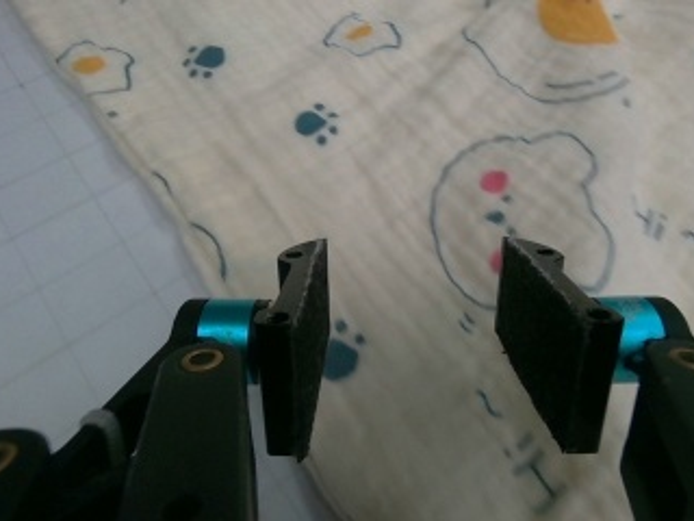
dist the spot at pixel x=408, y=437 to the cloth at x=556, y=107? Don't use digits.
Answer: one hundred twenty-three millimetres
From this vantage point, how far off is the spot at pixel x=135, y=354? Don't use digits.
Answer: one hundred nineteen millimetres
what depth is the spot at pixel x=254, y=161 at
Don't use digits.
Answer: one hundred forty-nine millimetres
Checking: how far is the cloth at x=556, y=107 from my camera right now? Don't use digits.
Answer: one hundred sixty-two millimetres
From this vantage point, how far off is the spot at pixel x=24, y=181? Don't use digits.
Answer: one hundred forty-four millimetres
